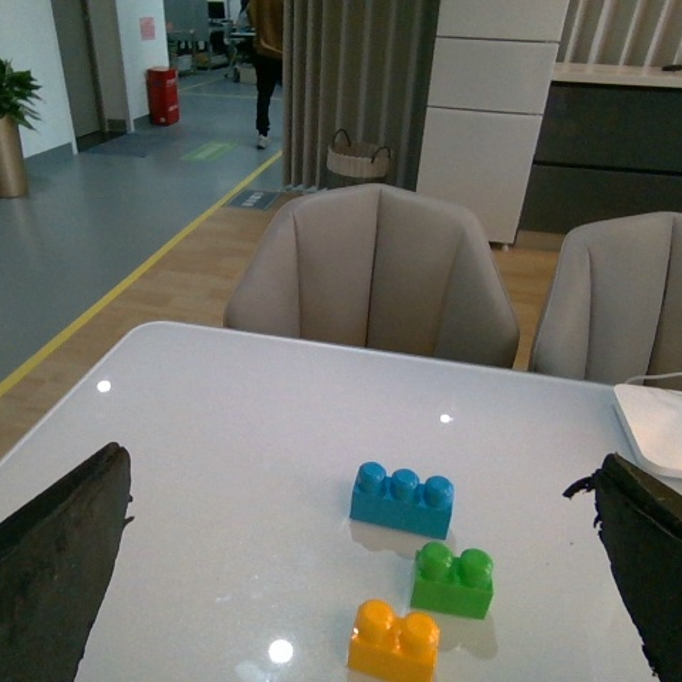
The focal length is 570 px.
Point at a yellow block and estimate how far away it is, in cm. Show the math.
Location: (394, 640)
Edges: (352, 632), (436, 654)
Size in pixels = √((436 - 352)² + (654 - 632)²) = 87 px
True size ≈ 6.1 cm
Distance from the camera = focal length × true size / size in pixels = 570 × 6.1 / 87 = 40.0 cm
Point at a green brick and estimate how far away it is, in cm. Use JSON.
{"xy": [452, 580], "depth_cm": 45.8}
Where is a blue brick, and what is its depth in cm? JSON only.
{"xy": [402, 499], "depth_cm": 53.2}
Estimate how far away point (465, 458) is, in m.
0.656
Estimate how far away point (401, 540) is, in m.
0.548
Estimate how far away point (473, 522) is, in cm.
56.9
